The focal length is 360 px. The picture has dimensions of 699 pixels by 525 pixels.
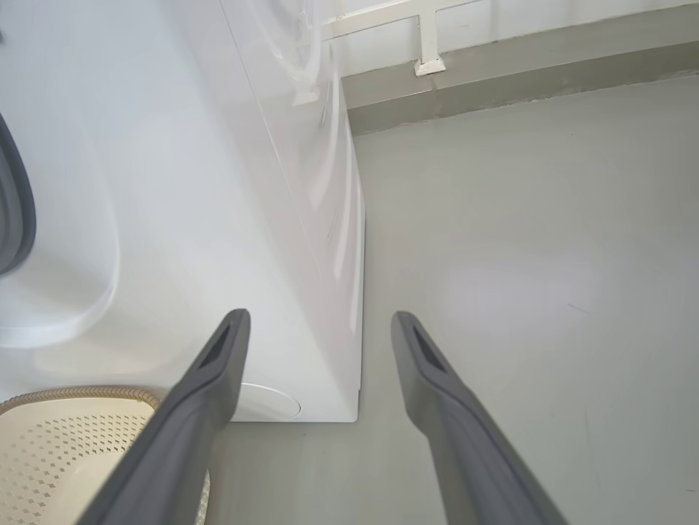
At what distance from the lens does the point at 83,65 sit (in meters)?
0.14

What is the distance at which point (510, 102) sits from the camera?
0.81 meters

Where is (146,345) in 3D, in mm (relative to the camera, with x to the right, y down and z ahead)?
(-175, 72, 287)

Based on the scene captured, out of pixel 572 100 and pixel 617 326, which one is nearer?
pixel 617 326

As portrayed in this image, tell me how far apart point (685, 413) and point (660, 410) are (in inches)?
0.77

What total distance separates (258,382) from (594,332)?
0.37 m

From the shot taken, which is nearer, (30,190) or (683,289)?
(30,190)

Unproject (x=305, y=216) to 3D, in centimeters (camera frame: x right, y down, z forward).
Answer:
(-3.3, -3.3, 26.3)

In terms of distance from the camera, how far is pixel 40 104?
0.518 feet

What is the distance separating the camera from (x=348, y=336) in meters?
0.37

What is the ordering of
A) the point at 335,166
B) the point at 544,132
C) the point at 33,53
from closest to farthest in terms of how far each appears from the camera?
the point at 33,53, the point at 335,166, the point at 544,132

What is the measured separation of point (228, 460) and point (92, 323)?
0.23 m

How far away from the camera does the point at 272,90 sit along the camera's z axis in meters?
0.21

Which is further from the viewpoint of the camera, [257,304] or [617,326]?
[617,326]

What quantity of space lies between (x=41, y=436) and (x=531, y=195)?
2.553ft

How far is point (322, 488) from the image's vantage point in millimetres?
355

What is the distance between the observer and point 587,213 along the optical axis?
21.85 inches

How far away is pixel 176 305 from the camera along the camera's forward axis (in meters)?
0.24

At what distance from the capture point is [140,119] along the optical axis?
5.89 inches

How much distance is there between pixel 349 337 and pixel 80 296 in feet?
0.83

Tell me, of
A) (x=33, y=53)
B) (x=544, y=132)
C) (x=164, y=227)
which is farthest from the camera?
(x=544, y=132)

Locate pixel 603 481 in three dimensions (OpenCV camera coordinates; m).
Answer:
(0.218, 0.188, 0.320)

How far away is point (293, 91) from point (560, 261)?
42.1 centimetres
